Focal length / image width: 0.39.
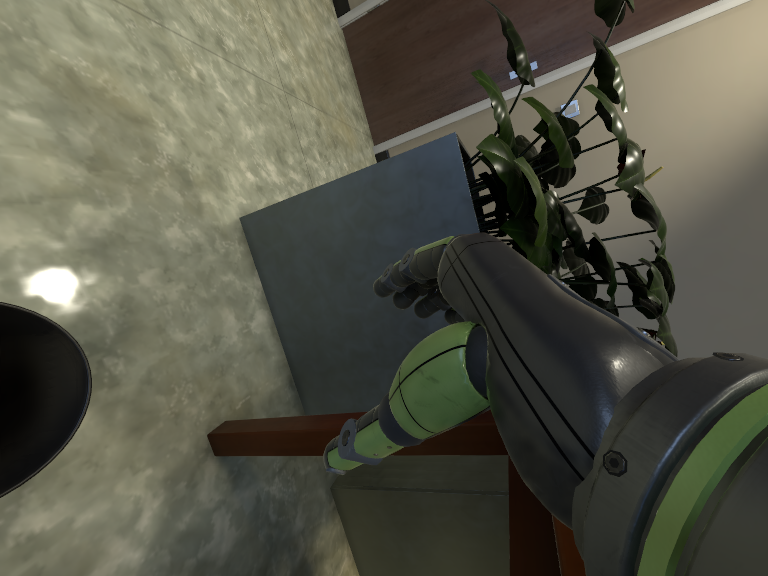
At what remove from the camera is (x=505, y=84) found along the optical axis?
1923 millimetres

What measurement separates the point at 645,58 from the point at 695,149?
0.54m

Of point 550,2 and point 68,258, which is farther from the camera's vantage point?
point 550,2

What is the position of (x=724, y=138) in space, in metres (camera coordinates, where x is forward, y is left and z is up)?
(1.649, -1.739, 0.763)

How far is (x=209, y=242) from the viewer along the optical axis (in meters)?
0.88

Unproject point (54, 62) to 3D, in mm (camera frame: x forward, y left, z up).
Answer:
(641, 654, 448)

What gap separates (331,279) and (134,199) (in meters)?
0.49

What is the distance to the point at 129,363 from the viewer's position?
652mm

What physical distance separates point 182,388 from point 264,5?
5.159 ft

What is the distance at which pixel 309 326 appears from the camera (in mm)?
998

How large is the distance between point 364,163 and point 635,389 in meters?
2.16

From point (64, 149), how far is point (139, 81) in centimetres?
29.4

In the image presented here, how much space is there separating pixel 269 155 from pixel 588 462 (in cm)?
133.5

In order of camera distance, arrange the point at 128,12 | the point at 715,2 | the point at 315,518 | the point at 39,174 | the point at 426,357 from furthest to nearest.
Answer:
1. the point at 715,2
2. the point at 315,518
3. the point at 128,12
4. the point at 39,174
5. the point at 426,357

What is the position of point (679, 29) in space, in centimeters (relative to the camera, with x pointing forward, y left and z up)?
(161.0, -147.3, 128.8)

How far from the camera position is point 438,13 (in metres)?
1.96

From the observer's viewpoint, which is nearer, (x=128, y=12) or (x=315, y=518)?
(x=128, y=12)

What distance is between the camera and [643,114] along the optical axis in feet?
5.70

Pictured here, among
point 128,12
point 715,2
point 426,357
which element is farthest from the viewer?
point 715,2

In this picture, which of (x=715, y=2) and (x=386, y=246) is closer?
(x=386, y=246)

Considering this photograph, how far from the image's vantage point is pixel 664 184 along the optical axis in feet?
5.81

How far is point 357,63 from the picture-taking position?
2.19 meters

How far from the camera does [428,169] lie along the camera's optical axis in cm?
77.4
